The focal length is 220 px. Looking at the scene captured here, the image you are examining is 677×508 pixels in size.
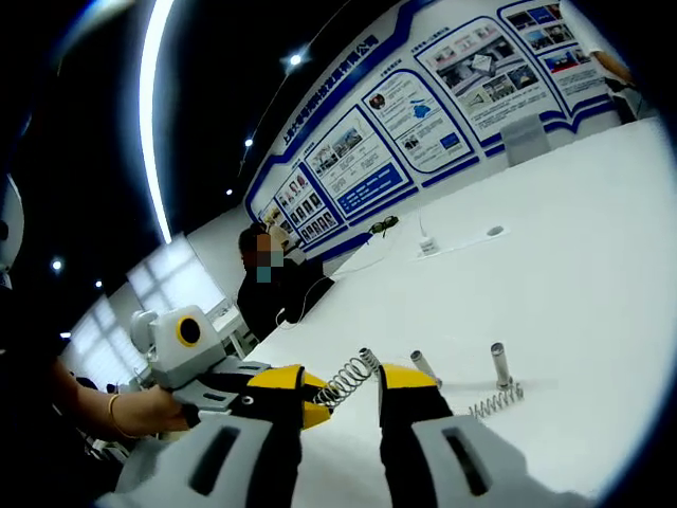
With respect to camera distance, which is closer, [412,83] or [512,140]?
[512,140]

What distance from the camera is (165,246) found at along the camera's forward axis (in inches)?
141.77

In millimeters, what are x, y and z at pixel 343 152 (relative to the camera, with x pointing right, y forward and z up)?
(8, 2456, 1307)

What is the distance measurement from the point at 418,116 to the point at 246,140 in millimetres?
2461

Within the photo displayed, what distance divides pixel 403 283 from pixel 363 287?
0.514 ft

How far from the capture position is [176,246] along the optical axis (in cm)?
375.1

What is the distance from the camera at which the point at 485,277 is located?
0.30 metres

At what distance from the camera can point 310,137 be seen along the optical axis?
2572mm

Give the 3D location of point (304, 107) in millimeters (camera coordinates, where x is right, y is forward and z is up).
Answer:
(-491, 2318, 1967)

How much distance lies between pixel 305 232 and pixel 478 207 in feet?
11.41

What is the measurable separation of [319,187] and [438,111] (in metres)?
1.92

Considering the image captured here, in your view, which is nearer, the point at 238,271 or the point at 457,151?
the point at 457,151

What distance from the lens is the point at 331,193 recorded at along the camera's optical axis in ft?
9.74

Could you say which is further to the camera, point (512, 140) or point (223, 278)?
point (223, 278)

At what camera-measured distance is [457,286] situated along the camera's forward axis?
33.9 cm

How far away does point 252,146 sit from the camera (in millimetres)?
3148

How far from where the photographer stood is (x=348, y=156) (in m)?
2.45

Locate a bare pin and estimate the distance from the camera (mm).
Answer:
(499, 365), 135 mm
